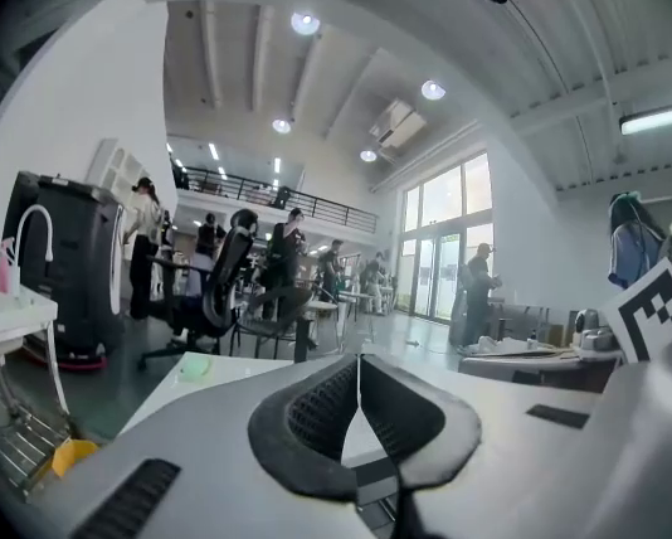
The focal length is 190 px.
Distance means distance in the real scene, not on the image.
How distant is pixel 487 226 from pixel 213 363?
4.775m

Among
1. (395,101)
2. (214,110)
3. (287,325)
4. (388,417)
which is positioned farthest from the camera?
(214,110)

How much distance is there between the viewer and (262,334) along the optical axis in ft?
3.571

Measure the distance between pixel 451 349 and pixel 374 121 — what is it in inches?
247.48

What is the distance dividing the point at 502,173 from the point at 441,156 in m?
2.065

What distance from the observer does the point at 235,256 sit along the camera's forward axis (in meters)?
1.227

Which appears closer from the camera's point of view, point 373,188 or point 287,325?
point 287,325

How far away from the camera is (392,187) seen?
6.411 meters

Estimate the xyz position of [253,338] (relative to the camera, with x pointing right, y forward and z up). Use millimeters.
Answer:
(-909, 1980, -752)

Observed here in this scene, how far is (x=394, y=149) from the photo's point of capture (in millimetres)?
5411

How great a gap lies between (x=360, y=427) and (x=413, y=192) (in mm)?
6762

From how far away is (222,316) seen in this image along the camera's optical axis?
109.1cm

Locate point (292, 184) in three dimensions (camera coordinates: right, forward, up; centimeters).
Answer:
(-153.3, 618.3, 290.7)

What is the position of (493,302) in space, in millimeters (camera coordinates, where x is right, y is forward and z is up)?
(2662, 2595, -601)

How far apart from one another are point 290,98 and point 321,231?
4.498 meters

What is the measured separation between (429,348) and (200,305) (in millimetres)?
2688

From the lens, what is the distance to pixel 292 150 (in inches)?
226.81

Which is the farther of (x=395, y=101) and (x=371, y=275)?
(x=371, y=275)

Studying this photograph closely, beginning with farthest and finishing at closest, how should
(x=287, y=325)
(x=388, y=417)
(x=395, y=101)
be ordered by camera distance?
(x=395, y=101)
(x=287, y=325)
(x=388, y=417)

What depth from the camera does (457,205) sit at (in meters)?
4.174

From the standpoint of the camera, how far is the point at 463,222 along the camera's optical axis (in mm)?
3947

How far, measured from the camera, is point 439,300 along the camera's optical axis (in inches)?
172.51
